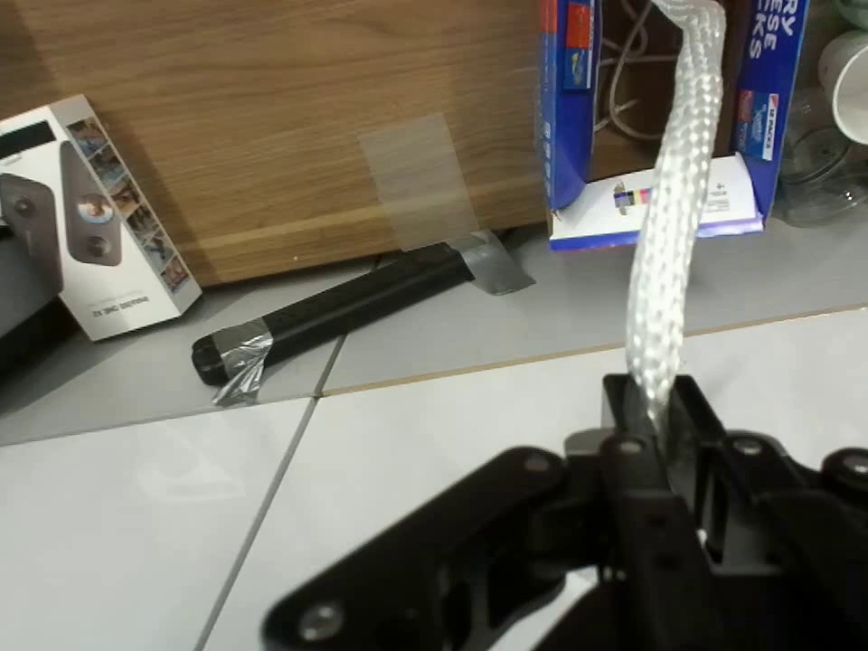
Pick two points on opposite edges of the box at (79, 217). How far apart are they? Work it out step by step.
Actual size ≈ 12.3 cm
Opposite edges: (27, 250), (136, 183)
Size in pixels = √((136 − 27)² + (250 − 183)²) = 128 px
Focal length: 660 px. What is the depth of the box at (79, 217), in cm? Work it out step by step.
Depth = focal length × actual size ÷ size in pixels = 660 × 12.3 ÷ 128 = 63.4 cm
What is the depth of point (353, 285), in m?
0.667
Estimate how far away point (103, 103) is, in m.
0.663
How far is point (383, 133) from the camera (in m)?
0.685
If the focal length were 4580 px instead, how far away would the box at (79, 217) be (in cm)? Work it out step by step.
Depth = focal length × actual size ÷ size in pixels = 4580 × 12.3 ÷ 128 = 440.1 cm
